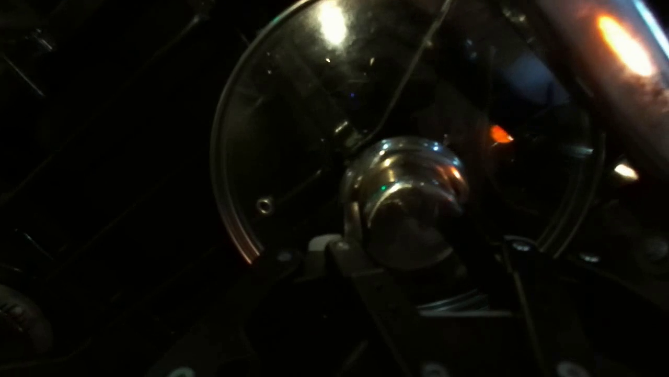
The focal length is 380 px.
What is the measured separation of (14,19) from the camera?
220 millimetres

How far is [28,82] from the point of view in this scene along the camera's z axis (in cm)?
22.0

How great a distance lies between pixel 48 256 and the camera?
0.283 m

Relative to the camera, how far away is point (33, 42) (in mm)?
225

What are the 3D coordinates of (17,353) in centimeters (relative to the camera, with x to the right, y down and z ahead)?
(-25.2, 12.8, 30.3)

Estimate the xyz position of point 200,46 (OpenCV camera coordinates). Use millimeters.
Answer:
(-80, -84, 224)

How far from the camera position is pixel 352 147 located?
235 mm

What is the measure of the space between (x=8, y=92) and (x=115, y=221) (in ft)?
0.328

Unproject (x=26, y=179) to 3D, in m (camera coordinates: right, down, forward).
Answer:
(-0.202, -0.007, 0.250)

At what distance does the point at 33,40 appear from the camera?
0.225 meters

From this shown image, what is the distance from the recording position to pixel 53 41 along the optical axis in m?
0.225

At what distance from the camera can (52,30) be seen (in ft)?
0.729

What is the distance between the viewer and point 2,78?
232 mm
